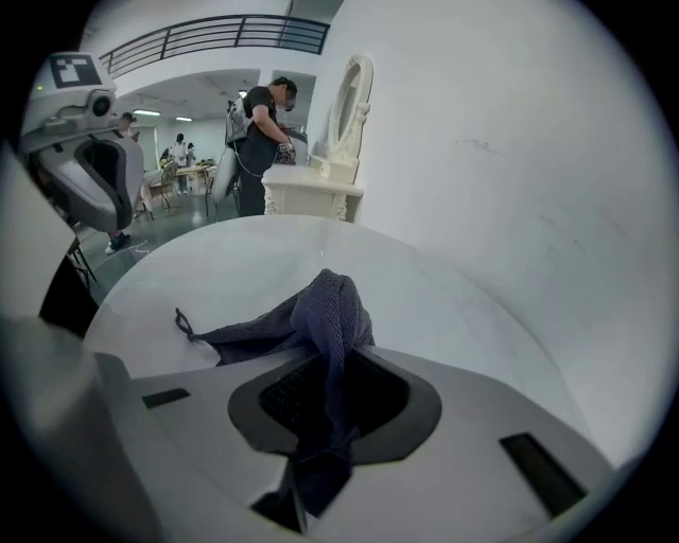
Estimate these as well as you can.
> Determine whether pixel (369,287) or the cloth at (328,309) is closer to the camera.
cloth at (328,309)
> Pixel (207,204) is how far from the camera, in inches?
75.5
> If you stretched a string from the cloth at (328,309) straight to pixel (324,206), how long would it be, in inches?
28.5
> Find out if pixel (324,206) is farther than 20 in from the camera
Yes
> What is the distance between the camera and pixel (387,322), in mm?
171
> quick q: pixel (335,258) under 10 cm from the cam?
No
